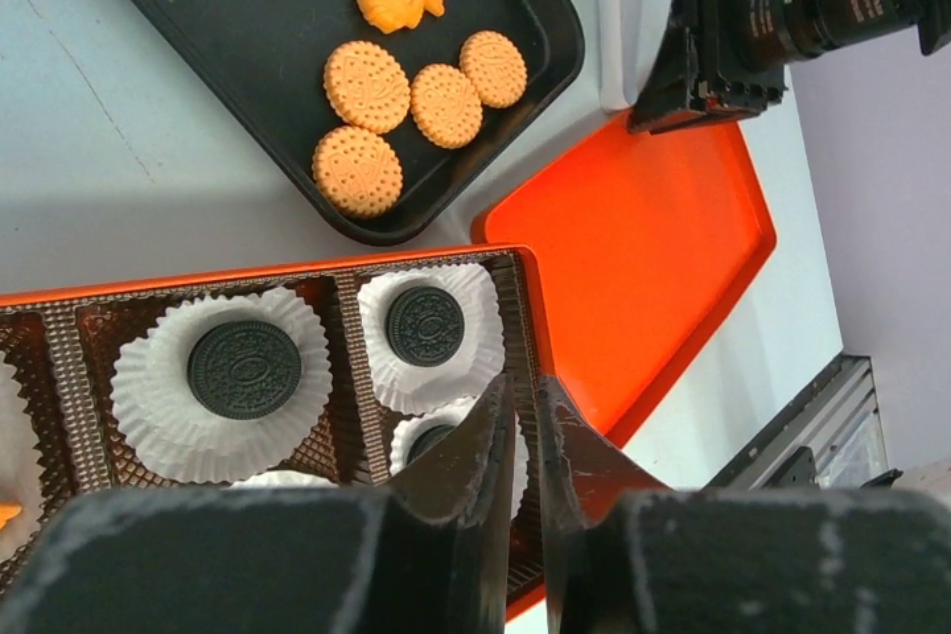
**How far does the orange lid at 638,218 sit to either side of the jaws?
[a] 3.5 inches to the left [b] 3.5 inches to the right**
[b]

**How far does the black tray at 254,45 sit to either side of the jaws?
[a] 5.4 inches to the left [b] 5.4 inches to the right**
[a]

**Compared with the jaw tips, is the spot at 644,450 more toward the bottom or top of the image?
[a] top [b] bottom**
[b]

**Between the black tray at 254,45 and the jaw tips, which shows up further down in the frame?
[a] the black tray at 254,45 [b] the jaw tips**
[b]

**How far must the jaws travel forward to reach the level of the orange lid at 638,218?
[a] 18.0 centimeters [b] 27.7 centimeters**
[b]

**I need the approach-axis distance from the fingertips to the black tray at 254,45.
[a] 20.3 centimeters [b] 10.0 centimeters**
[a]

